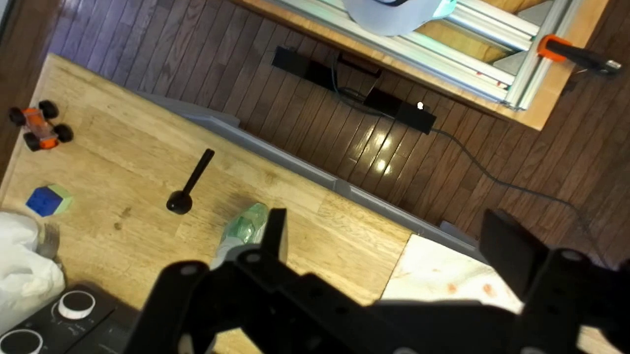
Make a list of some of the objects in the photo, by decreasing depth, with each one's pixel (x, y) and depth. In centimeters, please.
1. black power strip: [392, 106], 126.5 cm
2. blue and green block: [52, 199], 54.6 cm
3. black device with knobs: [180, 202], 54.3 cm
4. orange toy car: [40, 134], 52.2 cm
5. white plastic bag: [28, 280], 51.8 cm
6. black device with knobs: [83, 318], 50.6 cm
7. orange and black clamp: [555, 48], 49.7 cm
8. green plastic bottle: [248, 227], 44.5 cm

